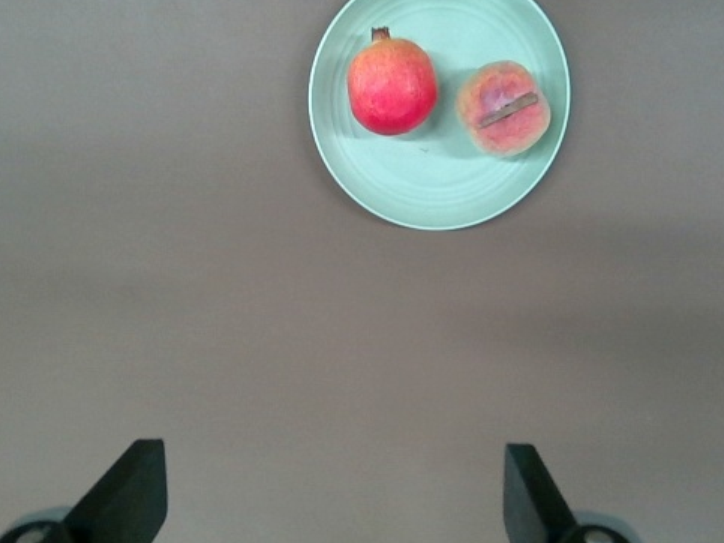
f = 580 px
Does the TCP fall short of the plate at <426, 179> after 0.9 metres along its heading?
No
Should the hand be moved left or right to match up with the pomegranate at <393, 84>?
right
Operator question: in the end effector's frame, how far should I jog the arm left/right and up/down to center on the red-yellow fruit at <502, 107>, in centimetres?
11.3 right and 13.4 up
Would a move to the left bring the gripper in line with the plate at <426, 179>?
No
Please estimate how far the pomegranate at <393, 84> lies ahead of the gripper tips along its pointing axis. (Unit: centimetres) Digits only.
31.5
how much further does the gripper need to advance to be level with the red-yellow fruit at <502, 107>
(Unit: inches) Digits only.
12.5
